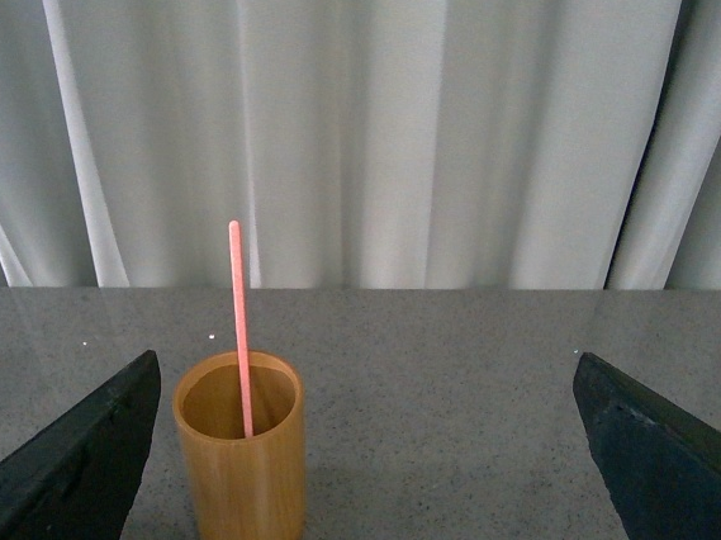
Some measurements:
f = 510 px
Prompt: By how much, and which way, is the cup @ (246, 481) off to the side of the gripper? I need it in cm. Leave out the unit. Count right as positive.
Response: -4.9

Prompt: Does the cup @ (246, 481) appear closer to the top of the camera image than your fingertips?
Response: no

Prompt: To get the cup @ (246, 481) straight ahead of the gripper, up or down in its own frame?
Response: down

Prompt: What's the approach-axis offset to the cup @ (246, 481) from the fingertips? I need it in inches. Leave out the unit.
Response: 4.4

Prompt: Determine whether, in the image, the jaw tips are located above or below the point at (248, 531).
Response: above

